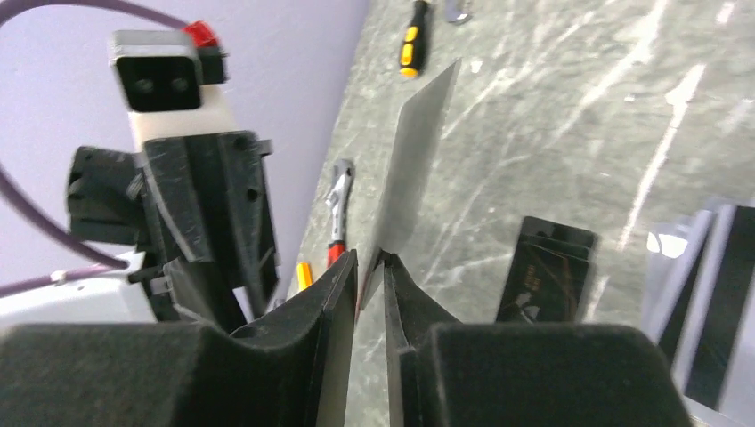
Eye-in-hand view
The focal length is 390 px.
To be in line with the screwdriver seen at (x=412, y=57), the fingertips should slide 3.4 centimeters to the right.
